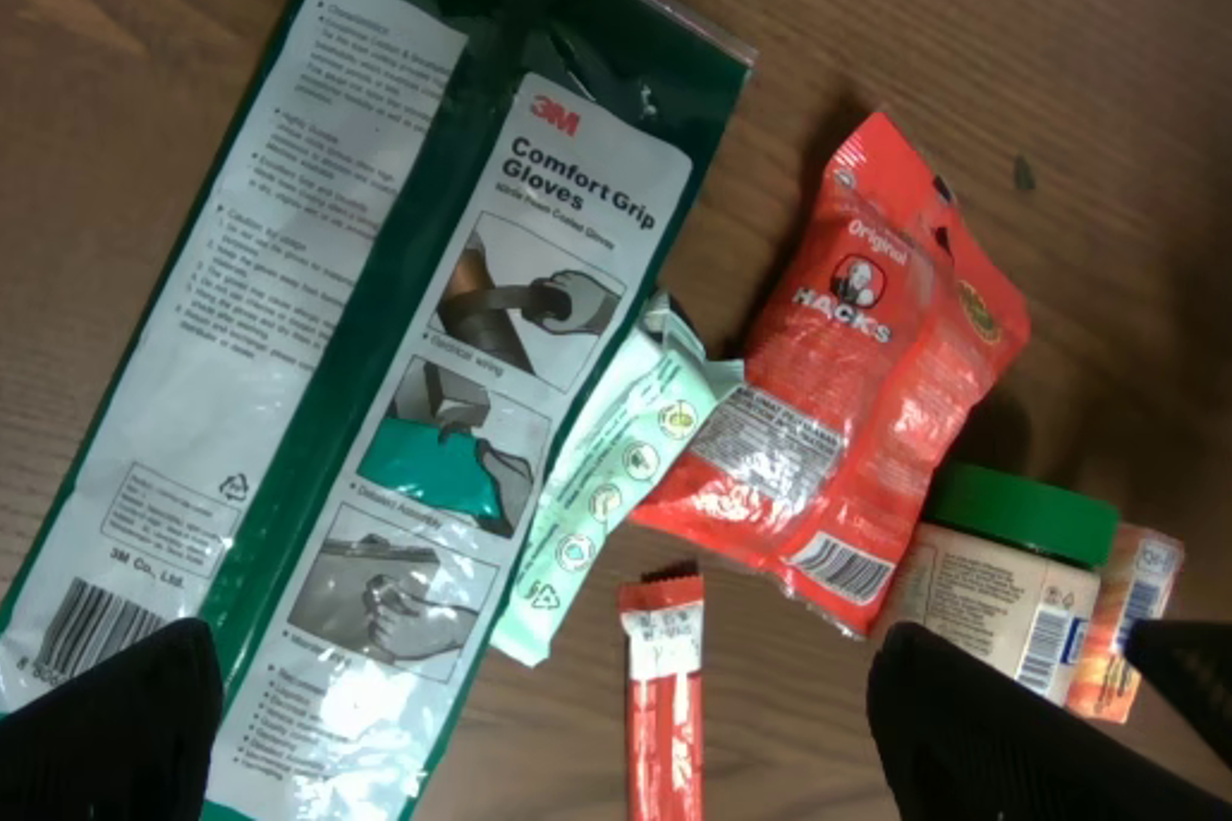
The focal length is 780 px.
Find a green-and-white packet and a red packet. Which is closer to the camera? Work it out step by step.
Green-and-white packet: pixel (659, 391), depth ~ 25.5 cm
Red packet: pixel (659, 604), depth ~ 28.4 cm
Compare the depths: 25.5 < 28.4
Answer: green-and-white packet
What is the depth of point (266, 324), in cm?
22.8
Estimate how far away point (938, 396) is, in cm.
27.0
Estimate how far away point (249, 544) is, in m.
0.225
